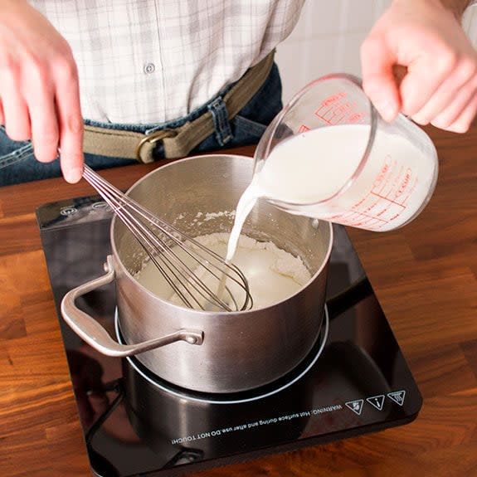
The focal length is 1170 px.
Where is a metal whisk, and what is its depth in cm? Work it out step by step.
Location: (174, 261)
Opposite edges: (83, 172), (242, 309)
Size in the image = sqrt((242 - 83)**2 + (309 - 172)**2) = 210 px
Real size ~ 18.8 cm
Depth = focal length * real size / size in the image = 1170 * 18.8 / 210 = 104.7 cm
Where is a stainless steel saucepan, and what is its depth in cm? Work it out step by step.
Location: (208, 331)
Opposite edges: (201, 391), (221, 154)
Size in the image = sqrt((221 - 201)**2 + (391 - 154)**2) = 238 px
Real size ~ 19.7 cm
Depth = focal length * real size / size in the image = 1170 * 19.7 / 238 = 96.8 cm
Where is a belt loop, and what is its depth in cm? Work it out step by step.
Location: (221, 121)
Opposite edges: (216, 98), (225, 143)
Size in the image = sqrt((225 - 216)**2 + (143 - 98)**2) = 46 px
Real size ~ 4.9 cm
Depth = focal length * real size / size in the image = 1170 * 4.9 / 46 = 124.6 cm
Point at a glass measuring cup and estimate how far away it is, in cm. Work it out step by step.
Location: (345, 158)
Opposite edges: (265, 133), (433, 188)
Size in the image = sqrt((433 - 265)**2 + (188 - 133)**2) = 177 px
Real size ~ 14.2 cm
Depth = focal length * real size / size in the image = 1170 * 14.2 / 177 = 93.9 cm
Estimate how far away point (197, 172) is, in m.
1.050
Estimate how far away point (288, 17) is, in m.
1.215
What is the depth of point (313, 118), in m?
0.971
